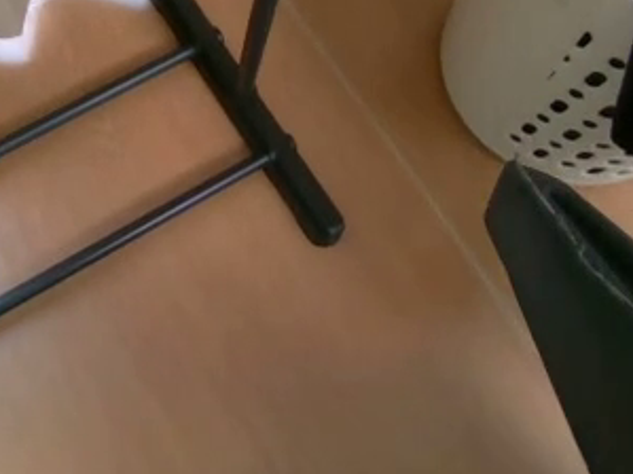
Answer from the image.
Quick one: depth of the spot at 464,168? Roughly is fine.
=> Around 85 cm.
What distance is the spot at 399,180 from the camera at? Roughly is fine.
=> That's 83 cm.
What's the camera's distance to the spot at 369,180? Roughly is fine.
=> That's 82 cm.
